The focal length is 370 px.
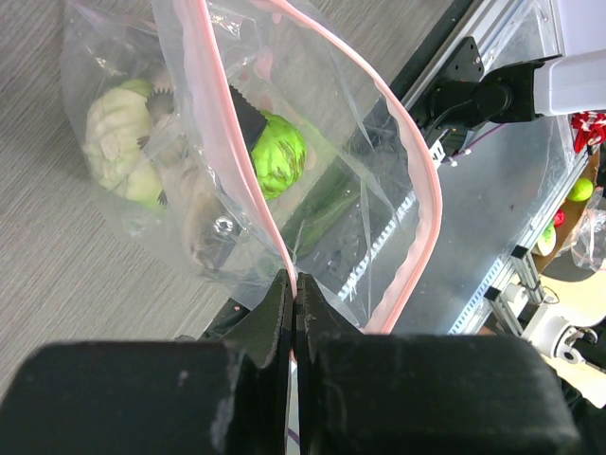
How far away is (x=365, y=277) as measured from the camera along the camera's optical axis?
56.0 centimetres

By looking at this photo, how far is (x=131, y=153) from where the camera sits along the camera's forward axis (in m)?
0.259

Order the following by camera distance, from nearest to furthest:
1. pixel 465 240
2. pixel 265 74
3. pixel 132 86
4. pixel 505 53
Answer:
1. pixel 132 86
2. pixel 265 74
3. pixel 505 53
4. pixel 465 240

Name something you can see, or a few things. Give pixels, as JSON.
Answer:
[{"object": "pink zipper strip", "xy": [429, 199]}]

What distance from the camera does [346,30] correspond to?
0.409m

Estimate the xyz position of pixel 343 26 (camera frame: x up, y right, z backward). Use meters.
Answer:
(0.223, 0.043, -0.406)

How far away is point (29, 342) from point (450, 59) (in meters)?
0.585

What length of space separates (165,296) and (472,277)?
60.8 centimetres

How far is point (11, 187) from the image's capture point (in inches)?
11.20

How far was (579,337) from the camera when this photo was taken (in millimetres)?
924

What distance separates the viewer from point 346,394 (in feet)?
0.103

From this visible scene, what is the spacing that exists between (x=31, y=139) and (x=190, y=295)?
20.4 centimetres

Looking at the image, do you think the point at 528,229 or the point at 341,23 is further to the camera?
the point at 528,229

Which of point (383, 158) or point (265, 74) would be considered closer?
point (265, 74)

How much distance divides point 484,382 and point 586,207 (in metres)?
1.554

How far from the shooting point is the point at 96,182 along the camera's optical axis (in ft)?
1.027

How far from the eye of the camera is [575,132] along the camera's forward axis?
806 millimetres

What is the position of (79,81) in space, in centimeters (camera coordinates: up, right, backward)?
(11.5, -17.5, -28.6)
